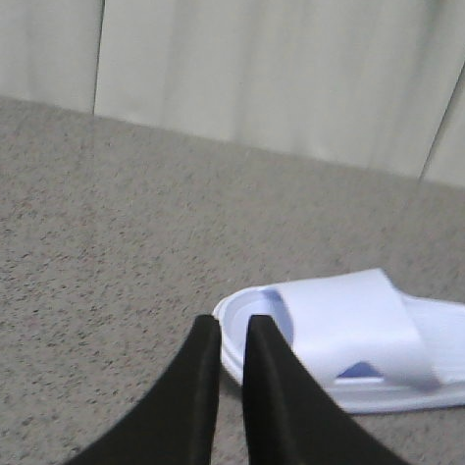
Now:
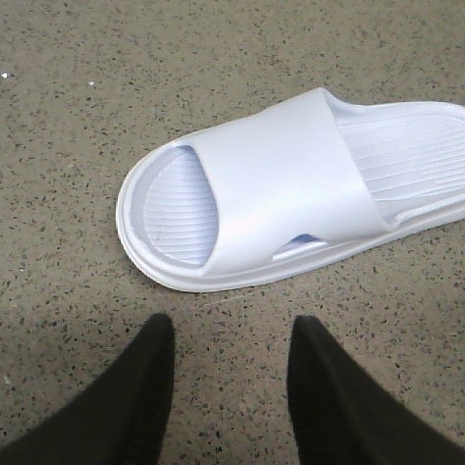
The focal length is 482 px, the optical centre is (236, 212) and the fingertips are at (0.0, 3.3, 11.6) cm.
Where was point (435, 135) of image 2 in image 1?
out of view
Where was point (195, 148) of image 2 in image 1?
[278, 288]
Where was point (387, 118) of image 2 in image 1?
[433, 311]
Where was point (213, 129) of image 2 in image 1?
[293, 282]
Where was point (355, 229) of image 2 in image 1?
[410, 371]
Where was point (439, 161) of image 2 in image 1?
out of view
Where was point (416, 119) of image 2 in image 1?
[458, 318]
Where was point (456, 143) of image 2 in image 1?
out of view
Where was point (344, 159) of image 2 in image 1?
[400, 312]
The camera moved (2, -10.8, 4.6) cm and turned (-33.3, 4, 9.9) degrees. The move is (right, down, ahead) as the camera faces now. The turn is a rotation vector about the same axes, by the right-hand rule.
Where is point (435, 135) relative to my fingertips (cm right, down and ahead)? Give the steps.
Match in image 1: out of view, so can't triangulate
Depth ≈ 30.0 cm
Right of the camera = (x - centre x) · depth / focal length = (435 - 236) · 30.0 / 482 = 12.4 cm
Down from the camera = (y - centre y) · depth / focal length = (135 - 212) · 30.0 / 482 = -4.8 cm
Offset = (right, down, depth) - fingertips = (12.4, -4.8, 30.0) - (0.0, 3.3, 11.6) = (12.4, -8.1, 18.4) cm
Between the fingers? no
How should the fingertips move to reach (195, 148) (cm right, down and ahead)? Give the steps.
Match in image 1: (278, 288)
Lens distortion: small
Without the rotation = (278, 288) rotated by (33.3, -4, -9.9) degrees = (233, -11)
Parallax in y = -11 - 148 = -159 px
Pixels from centre = -11 - 212 = -223 px
Depth = (focal length · move down - pixels from centre · move ahead) / parallax = (482 · (-10.8) - (-223) · 4.6) / (-159) = (-5205.6 - (-1025.8)) / (-159) = -4179.8 / (-159) = 26.3 cm
Right of the camera = (x - centre x) · depth / focal length = (195 - 236) · 26.3 / 482 = -2.2 cm
Down from the camera = (y - centre y) · depth / focal length = (148 - 212) · 26.3 / 482 = -3.5 cm
Offset = (right, down, depth) - fingertips = (-2.2, -3.5, 26.3) - (0.0, 3.3, 11.6) = (-2.2, -6.8, 14.7) cm
Between the fingers? no
